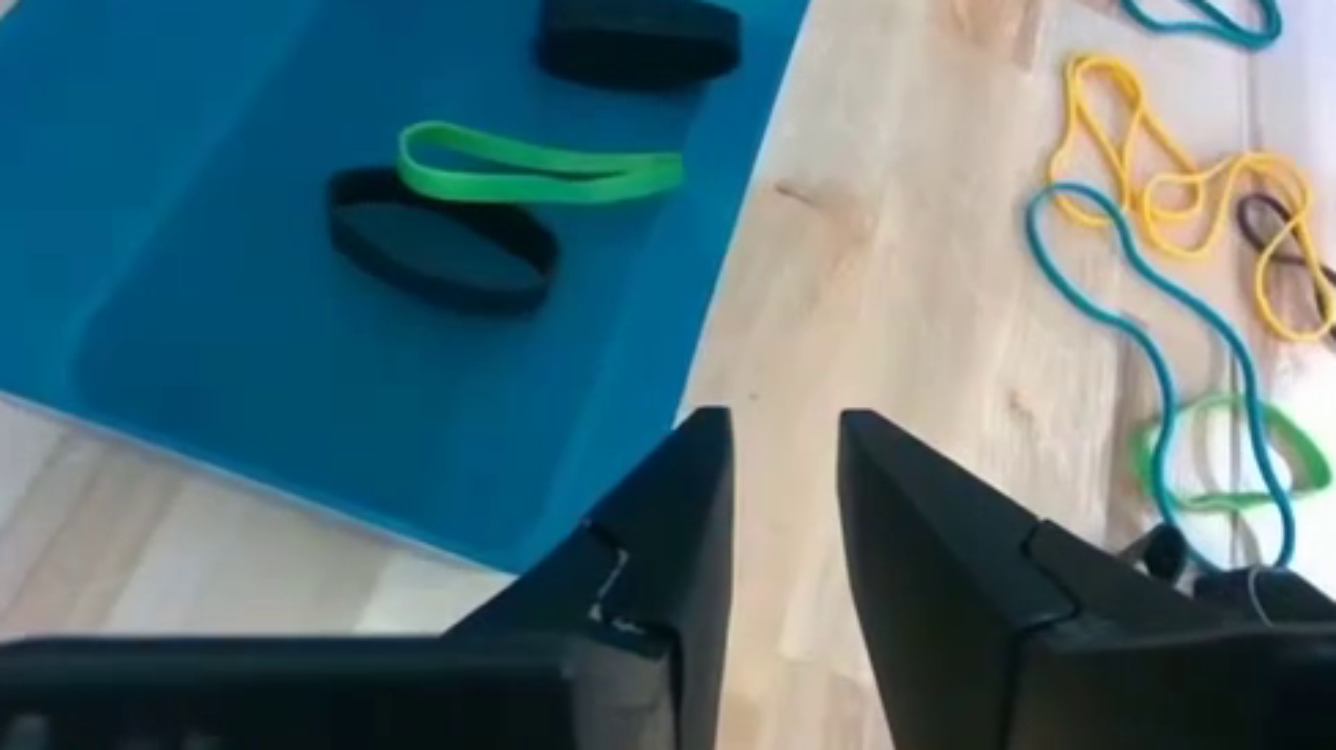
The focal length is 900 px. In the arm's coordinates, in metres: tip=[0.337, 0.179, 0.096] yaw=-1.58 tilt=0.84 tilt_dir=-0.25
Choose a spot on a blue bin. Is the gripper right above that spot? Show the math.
Blue bin: pixel (283, 9)
Going straight down, the gripper lands at: (644, 588)
Gap right in the image ≈ -0.101 m
Gap up in the image ≈ 0.135 m
Image right, in the arm's axes = (cos(yaw), sin(yaw)) = (cos(-1.58), sin(-1.58)) = (-0.009, -1.000)
Image up, in the arm's axes = (-sin(yaw), cos(yaw)) = (1.000, -0.009)
Move = gap right × image right + gap up × image up = -0.101 × (-0.009, -1.000) + 0.135 × (1.000, -0.009) = (0.136, 0.100) m
Target = tip + move = (0.337, 0.179) + (0.136, 0.100) = (0.473, 0.279) m
Distance to move = √(0.136² + 0.100²) = 0.169 m
Lined up (within 0.02 m)? 0.169 ≥ 0.02, so no
